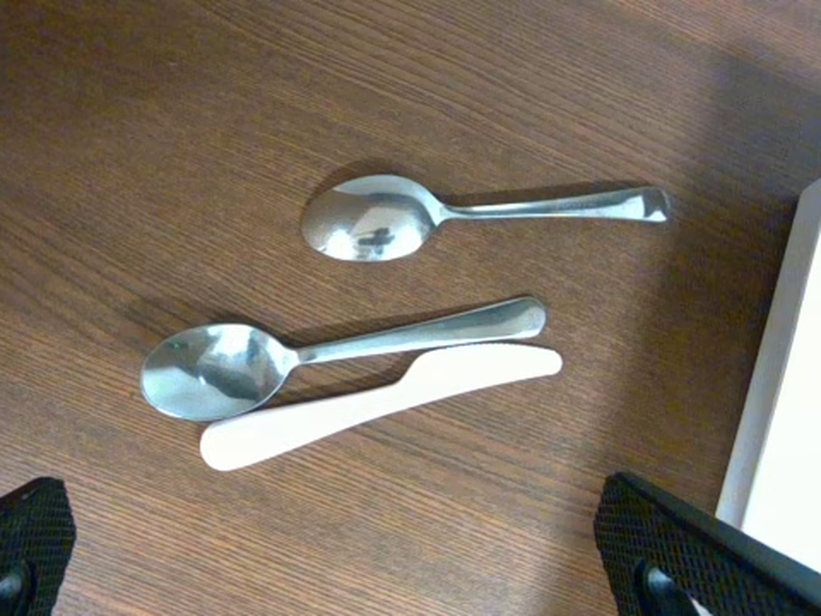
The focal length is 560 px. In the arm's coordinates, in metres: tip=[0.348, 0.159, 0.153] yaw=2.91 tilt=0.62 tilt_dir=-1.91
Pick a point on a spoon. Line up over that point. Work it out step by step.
Spoon: at (218, 368)
Spot straight below the gripper: (308, 440)
Offset right in the picture ≈ -0.040 m
Offset up in the picture ≈ 0.031 m
Picture right, in the arm's axes = (cos(yaw), sin(yaw)) = (cos(2.91), sin(2.91)) = (-0.973, 0.230)
Picture up, in the arm's axes = (-sin(yaw), cos(yaw)) = (-0.230, -0.973)
Move = offset right × picture right + offset up × picture up = -0.040 × (-0.973, 0.230) + 0.031 × (-0.230, -0.973) = (0.032, -0.039) m
New position = tip + move = (0.348, 0.159) + (0.032, -0.039) = (0.380, 0.120) m
Distance to move = √(0.032² + (-0.039)²) = 0.050 m
Lined up before the move (within 0.02 m)? 0.050 ≥ 0.02, so no
